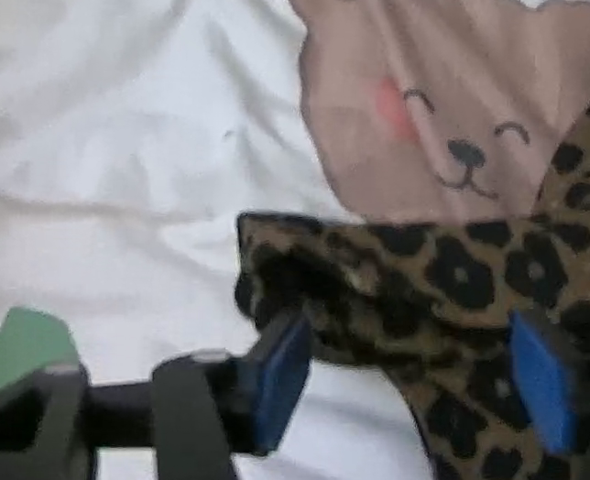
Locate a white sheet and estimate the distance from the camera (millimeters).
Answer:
(124,34), 281 millimeters

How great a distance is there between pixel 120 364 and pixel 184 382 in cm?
15.7

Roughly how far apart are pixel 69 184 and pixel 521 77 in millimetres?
194

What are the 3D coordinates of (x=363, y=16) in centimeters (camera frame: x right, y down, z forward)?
(2.8, -9.6, 27.9)

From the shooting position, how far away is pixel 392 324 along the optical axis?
19.8cm

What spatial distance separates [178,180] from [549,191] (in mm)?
141

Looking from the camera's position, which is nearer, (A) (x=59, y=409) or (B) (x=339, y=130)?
(A) (x=59, y=409)

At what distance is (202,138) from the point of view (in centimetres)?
26.5

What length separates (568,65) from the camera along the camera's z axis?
272 millimetres

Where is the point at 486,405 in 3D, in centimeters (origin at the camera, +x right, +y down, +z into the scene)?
(5.7, 5.2, 19.8)

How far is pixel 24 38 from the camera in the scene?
280 mm

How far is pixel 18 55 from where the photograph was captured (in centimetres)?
27.7

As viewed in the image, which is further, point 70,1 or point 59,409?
point 70,1

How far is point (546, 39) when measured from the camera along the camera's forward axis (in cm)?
27.7

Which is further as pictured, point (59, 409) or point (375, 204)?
point (375, 204)

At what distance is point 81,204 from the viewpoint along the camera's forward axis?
0.257 meters

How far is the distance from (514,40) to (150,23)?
0.532 ft

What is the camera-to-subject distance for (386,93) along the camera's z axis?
0.265m
